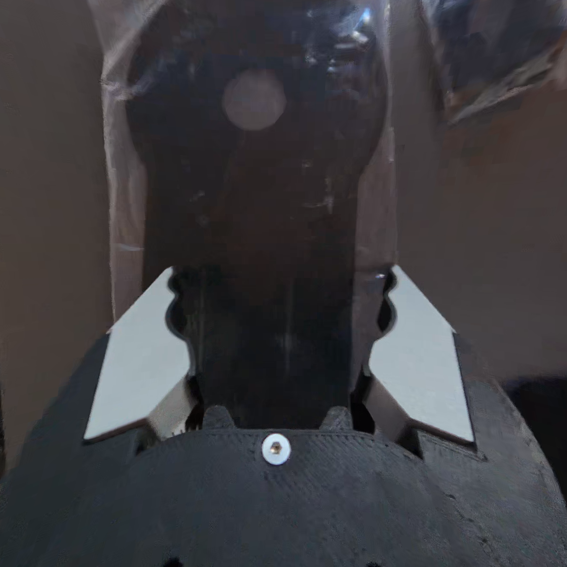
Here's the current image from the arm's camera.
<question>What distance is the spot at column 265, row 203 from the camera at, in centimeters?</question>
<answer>It's about 14.6 centimeters away.</answer>
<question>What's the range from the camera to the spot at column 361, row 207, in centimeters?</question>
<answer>The spot at column 361, row 207 sits about 14.4 centimeters away.</answer>
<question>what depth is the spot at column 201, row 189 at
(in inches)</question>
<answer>5.8 inches from the camera.</answer>
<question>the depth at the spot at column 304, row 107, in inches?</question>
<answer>5.7 inches, roughly.</answer>
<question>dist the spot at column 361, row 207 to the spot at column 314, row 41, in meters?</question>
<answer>Around 0.105 meters.</answer>
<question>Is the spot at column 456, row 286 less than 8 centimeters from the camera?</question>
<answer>nope</answer>
